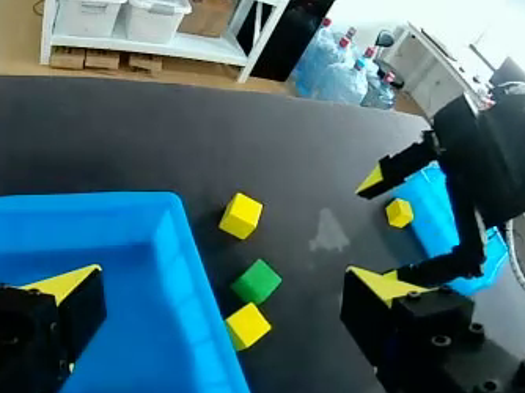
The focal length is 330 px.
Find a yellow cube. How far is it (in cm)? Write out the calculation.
Location: (241, 219)
Endpoints: (232, 235), (250, 198)
Size in pixels = √((250 − 232)² + (235 − 198)²) = 41 px
Real size ≈ 4.2 cm
Depth = focal length × real size ÷ size in pixels = 330 × 4.2 ÷ 41 = 33.8 cm
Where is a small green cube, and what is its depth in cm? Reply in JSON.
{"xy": [258, 282], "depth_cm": 27.9}
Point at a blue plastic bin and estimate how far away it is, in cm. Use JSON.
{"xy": [422, 190], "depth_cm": 44.3}
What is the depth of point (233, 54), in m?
1.76
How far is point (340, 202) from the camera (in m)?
0.44
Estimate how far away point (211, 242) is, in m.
0.32
